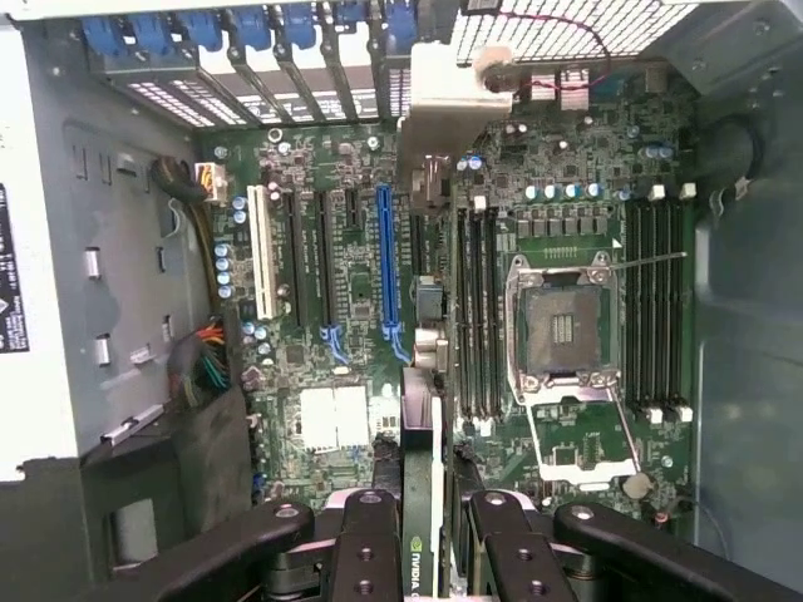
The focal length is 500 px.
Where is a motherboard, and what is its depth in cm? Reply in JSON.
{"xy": [556, 257], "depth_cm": 33.0}
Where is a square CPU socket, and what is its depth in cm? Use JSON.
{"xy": [558, 316], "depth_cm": 33.4}
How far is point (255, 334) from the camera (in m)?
0.327
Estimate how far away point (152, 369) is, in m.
0.257
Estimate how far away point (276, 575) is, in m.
0.091
